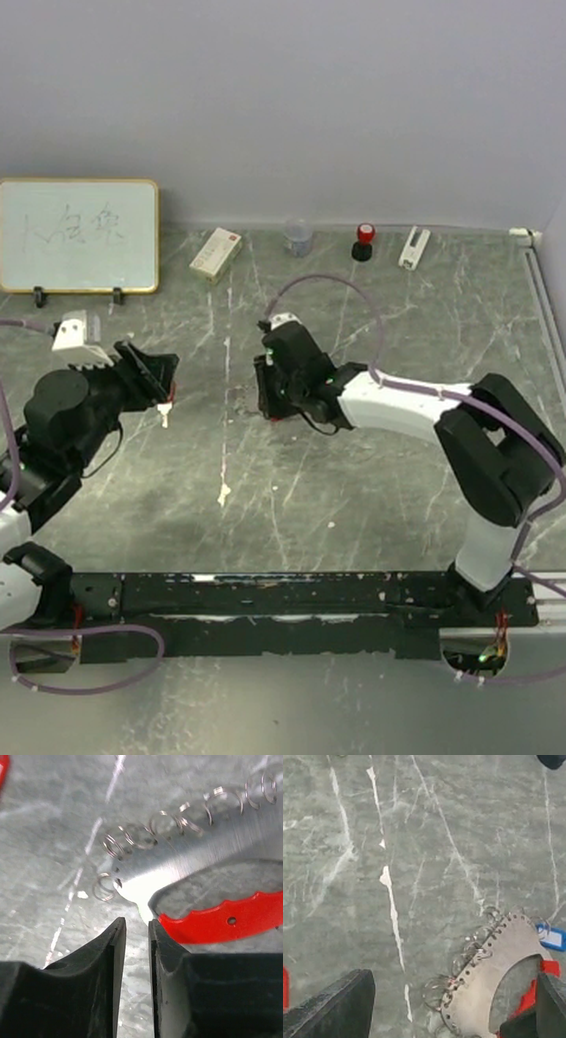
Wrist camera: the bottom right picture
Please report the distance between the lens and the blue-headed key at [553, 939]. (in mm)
469 mm
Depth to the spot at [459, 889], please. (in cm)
45.0 cm
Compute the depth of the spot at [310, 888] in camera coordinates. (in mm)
384 mm
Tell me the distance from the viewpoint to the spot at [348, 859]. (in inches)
16.3 in
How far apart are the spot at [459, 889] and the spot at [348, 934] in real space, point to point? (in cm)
12.5 cm
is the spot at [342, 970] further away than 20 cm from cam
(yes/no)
yes
